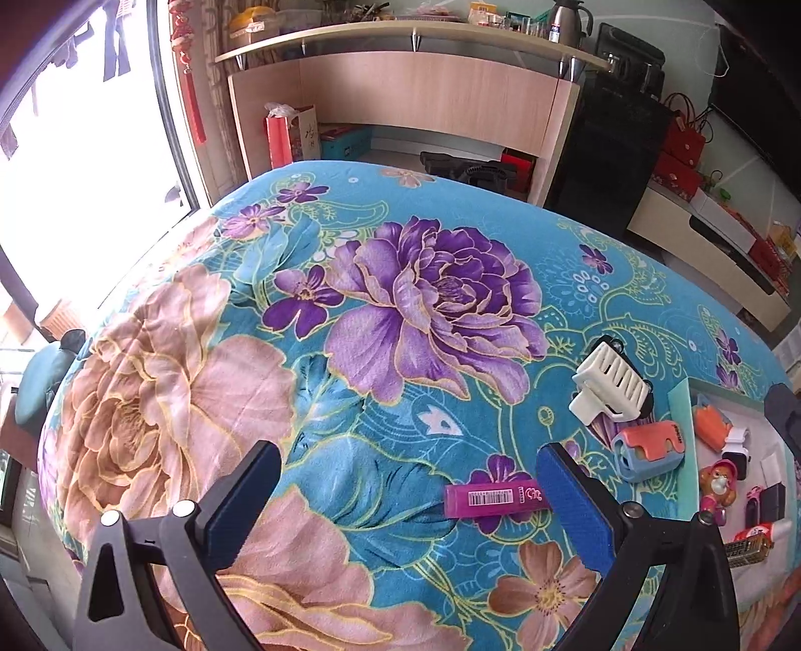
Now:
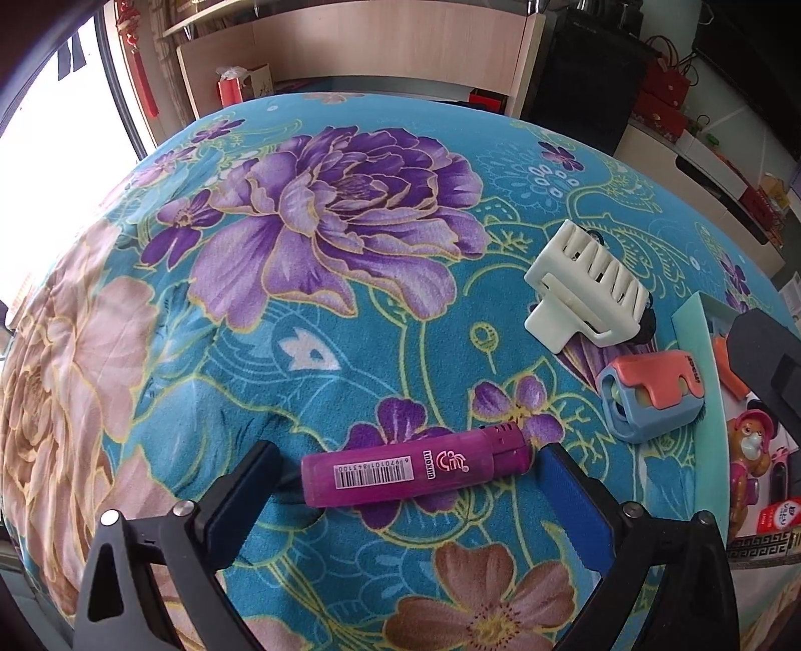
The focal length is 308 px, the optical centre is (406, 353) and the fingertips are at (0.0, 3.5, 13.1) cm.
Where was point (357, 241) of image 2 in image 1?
[461, 341]
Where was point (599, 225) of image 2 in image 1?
[621, 324]
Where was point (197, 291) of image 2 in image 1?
[337, 365]
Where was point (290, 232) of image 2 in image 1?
[410, 326]
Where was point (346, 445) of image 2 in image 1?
[469, 482]
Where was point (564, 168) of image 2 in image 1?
[598, 272]
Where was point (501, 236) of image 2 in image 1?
[555, 341]
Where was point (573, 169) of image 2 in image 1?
[605, 271]
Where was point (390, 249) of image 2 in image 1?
[485, 350]
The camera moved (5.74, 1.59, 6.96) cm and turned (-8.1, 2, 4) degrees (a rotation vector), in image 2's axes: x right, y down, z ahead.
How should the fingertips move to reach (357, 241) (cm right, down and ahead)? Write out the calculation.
In image 1: (461, 341)
Lens distortion: small
Corrected for the turn = (461, 341) rotated by (8.1, -2, -4) degrees = (448, 294)
Shift in x = 448 - 357 = 91 px
Pixels from centre = 448 - 406 = 42 px
Depth = (focal length × move right - pixels from centre × move ahead) / shift = (308 × 5.74 - 42 × 6.96) / 91 = (1767.92 - 292.32) / 91 = 1475.6 / 91 = 16.2 cm
Right of the camera ≈ -2.8 cm
Down from the camera ≈ -6.3 cm
Offset = (right, down, depth) - fingertips = (-2.8, -6.3, 16.2) - (0.0, 3.5, 13.1) = (-2.8, -9.8, 3.1) cm
Is that point where the fingertips would close? no
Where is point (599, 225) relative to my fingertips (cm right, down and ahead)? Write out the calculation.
In image 1: (621, 324)
Lens distortion: too large to triangulate
Depth ≈ 17.7 cm
Right of the camera ≈ 14.0 cm
Down from the camera ≈ -9.3 cm
Offset = (right, down, depth) - fingertips = (14.0, -9.3, 17.7) - (0.0, 3.5, 13.1) = (14.0, -12.8, 4.6) cm
Is that point where the fingertips would close? no
